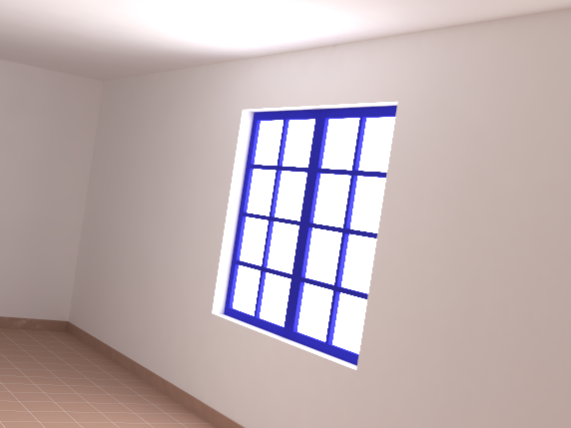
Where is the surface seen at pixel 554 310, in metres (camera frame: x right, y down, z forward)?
(1.09, 0.39, 3.63)

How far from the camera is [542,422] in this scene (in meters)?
3.60

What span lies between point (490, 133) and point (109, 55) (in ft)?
12.4

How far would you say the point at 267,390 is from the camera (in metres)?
5.40

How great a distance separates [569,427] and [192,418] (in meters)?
3.09

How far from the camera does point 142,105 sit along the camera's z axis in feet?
25.4

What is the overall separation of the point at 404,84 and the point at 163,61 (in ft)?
9.00

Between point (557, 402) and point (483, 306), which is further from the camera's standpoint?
point (483, 306)

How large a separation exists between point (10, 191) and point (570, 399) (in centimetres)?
615

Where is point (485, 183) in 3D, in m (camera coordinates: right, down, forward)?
(0.91, -0.14, 4.05)

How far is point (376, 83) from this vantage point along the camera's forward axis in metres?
4.85

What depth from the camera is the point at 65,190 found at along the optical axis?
338 inches

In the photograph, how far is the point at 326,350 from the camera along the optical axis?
5.09 m

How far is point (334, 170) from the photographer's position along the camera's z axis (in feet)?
17.3

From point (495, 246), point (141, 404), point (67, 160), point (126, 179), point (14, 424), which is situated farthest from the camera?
point (67, 160)

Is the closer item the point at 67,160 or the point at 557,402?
the point at 557,402

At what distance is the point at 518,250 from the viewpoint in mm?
3832

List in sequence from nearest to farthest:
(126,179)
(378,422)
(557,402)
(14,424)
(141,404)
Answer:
1. (557,402)
2. (378,422)
3. (14,424)
4. (141,404)
5. (126,179)

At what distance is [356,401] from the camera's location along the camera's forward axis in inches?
183

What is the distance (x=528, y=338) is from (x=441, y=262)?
2.11 feet

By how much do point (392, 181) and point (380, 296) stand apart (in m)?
0.60

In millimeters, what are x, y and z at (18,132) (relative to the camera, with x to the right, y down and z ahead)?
(-2526, -774, 8301)

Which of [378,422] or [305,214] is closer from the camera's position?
[378,422]
